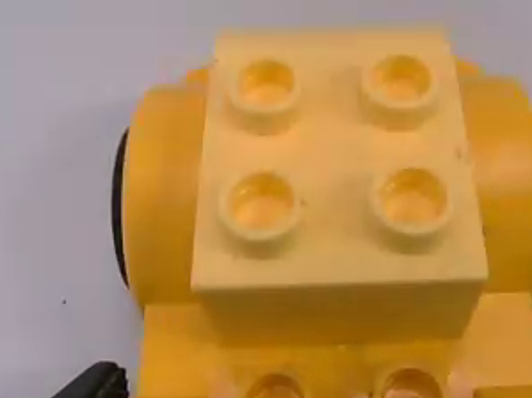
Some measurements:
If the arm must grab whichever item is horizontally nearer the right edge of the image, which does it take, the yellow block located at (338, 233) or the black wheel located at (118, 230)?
the yellow block
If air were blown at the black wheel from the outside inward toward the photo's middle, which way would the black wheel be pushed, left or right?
right
